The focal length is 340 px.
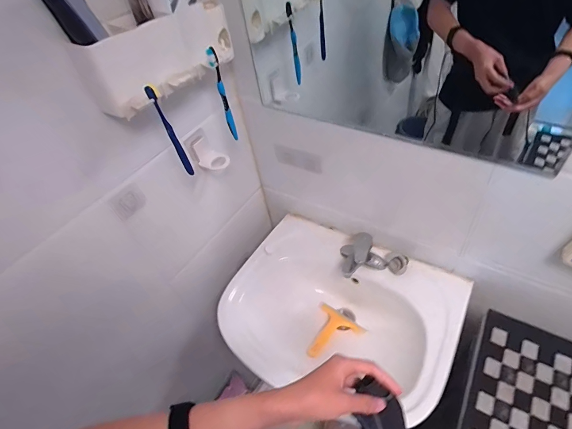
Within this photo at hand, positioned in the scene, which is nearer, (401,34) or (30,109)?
(30,109)

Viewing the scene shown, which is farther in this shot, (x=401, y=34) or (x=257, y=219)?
(x=401, y=34)

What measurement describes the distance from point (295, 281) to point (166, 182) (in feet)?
1.43

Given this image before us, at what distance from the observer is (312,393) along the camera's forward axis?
0.38m

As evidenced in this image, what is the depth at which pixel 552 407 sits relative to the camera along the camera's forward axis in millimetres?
587

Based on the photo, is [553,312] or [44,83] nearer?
[44,83]

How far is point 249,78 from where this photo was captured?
0.76m

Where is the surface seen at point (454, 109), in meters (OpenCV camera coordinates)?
(0.634, -0.393, 1.231)

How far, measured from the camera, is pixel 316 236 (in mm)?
970

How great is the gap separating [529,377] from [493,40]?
1081 mm

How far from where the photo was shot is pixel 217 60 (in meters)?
0.61

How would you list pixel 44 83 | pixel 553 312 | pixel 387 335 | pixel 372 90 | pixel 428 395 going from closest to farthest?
pixel 44 83 → pixel 428 395 → pixel 553 312 → pixel 387 335 → pixel 372 90

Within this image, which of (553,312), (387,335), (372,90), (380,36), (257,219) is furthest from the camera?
(372,90)

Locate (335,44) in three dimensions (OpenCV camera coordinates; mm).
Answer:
(189, -636, 1269)

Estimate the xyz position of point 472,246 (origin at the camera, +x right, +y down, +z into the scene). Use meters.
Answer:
(0.449, 0.076, 0.784)

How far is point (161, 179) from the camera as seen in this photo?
2.318 ft

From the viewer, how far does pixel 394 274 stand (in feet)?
2.94

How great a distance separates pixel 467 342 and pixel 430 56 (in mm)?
1755

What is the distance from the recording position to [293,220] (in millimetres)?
1027

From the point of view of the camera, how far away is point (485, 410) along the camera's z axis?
0.60 m

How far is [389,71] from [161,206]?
4.597 ft

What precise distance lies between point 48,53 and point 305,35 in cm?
62.8

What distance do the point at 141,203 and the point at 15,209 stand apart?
235 millimetres
